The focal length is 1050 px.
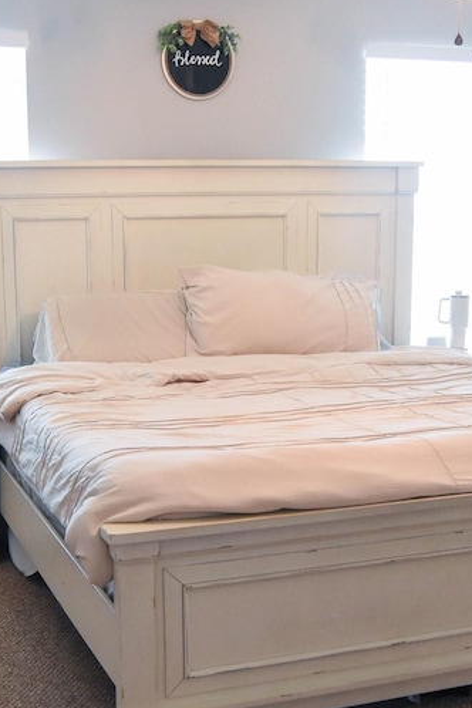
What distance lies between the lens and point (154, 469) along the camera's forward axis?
2.43 metres

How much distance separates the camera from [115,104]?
446 centimetres

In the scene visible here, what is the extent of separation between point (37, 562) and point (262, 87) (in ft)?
7.86

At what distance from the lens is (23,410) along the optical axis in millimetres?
3406

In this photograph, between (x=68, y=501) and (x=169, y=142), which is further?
(x=169, y=142)

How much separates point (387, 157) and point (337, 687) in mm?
3000

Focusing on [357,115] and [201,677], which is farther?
[357,115]

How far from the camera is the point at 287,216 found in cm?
457

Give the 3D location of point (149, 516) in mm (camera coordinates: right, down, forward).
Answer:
(-194, 368, 2360)

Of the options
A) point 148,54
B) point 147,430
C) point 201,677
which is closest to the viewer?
point 201,677

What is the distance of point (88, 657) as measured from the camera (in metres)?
3.10

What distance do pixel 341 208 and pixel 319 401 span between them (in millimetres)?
1580

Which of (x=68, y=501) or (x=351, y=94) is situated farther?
(x=351, y=94)

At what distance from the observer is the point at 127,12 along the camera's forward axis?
4.44m

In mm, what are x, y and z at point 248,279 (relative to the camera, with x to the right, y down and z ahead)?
(46, -291, 4193)

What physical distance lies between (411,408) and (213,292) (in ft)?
3.87

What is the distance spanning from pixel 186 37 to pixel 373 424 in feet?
7.29

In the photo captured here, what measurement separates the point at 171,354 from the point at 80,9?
1496 millimetres

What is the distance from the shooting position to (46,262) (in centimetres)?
427

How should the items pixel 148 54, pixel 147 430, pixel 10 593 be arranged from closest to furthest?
pixel 147 430 → pixel 10 593 → pixel 148 54

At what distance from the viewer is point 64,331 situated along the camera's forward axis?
157 inches

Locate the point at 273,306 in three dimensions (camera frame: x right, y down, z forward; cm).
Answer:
(14, -18, 411)

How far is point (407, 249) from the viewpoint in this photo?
4.78 meters
